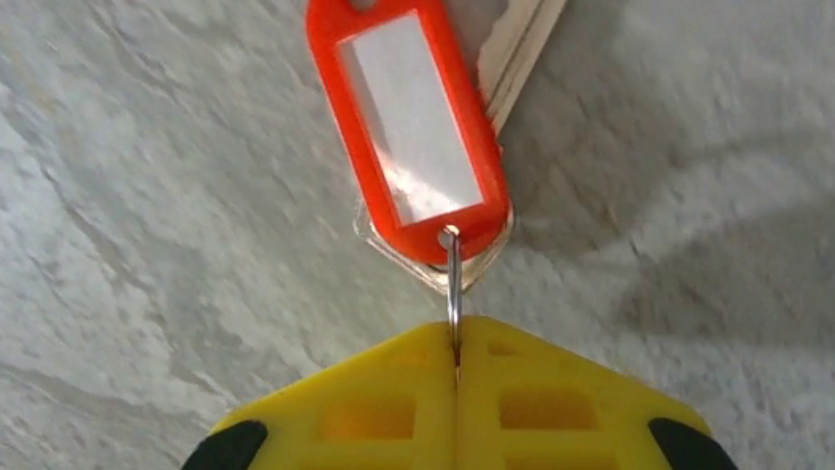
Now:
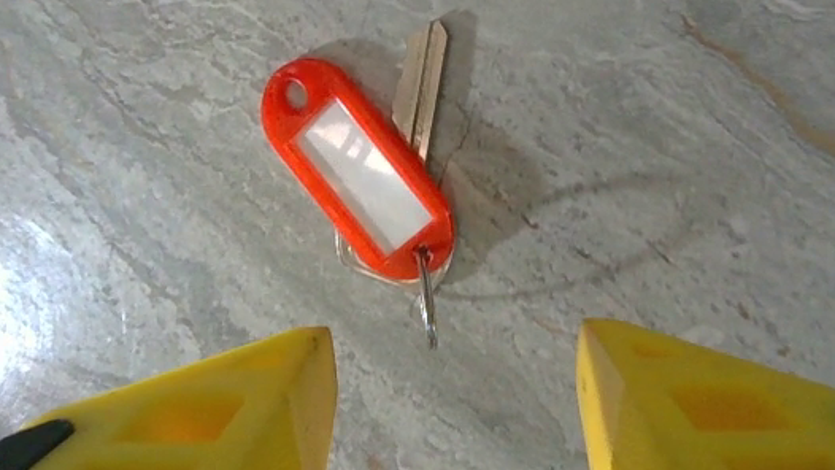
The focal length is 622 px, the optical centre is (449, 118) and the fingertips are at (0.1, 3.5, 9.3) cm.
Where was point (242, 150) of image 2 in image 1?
[278, 115]
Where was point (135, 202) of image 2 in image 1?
[114, 161]
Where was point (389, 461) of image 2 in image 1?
out of view
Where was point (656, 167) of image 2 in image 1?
[804, 207]
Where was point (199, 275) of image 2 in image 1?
[187, 263]
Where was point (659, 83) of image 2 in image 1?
[831, 110]
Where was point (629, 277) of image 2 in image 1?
[743, 327]
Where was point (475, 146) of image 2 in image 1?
[589, 153]
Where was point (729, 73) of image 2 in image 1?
out of view
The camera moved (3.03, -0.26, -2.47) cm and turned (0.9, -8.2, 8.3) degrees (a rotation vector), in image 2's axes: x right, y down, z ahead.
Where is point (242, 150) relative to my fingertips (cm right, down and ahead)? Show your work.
In image 1: (278, 115)
Lens distortion: small
Without the rotation = (278, 115) rotated by (-0.9, 8.2, -8.3) degrees = (372, 142)
Disparity in x = 372 - 242 = 130 px
Pixels from centre = 372 - 449 = -77 px
Depth = (focal length · move right - pixels from centre · move ahead) / disparity = (622 · 3.03 - (-77) · (-2.47)) / 130 = (1884.66 - 190.19) / 130 = 1694.47 / 130 = 13.0 cm
Right of the camera = (x - centre x) · depth / focal length = (242 - 449) · 13.0 / 622 = -4.3 cm
Down from the camera = (y - centre y) · depth / focal length = (150 - 118) · 13.0 / 622 = 0.7 cm
From the fingertips = (right, down, depth) - fingertips = (-4.3, 0.7, 13.0) - (0.1, 3.5, 9.3) = (-4.4, -2.8, 3.7) cm
Would the fingertips close on that exact spot? no
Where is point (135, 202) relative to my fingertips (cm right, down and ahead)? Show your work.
In image 1: (114, 161)
Lens distortion: small
Without the rotation = (114, 161) rotated by (-0.9, 8.2, -8.3) degrees = (230, 207)
Disparity in x = 230 - 135 = 95 px
Pixels from centre = 230 - 449 = -219 px
Depth = (focal length · move right - pixels from centre · move ahead) / disparity = (622 · 3.03 - (-219) · (-2.47)) / 95 = (1884.66 - 540.93) / 95 = 1343.73 / 95 = 14.1 cm
Right of the camera = (x - centre x) · depth / focal length = (135 - 449) · 14.1 / 622 = -7.1 cm
Down from the camera = (y - centre y) · depth / focal length = (202 - 118) · 14.1 / 622 = 1.9 cm
From the fingertips = (right, down, depth) - fingertips = (-7.1, 1.9, 14.1) - (0.1, 3.5, 9.3) = (-7.2, -1.6, 4.8) cm
Would the fingertips close on that exact spot? no
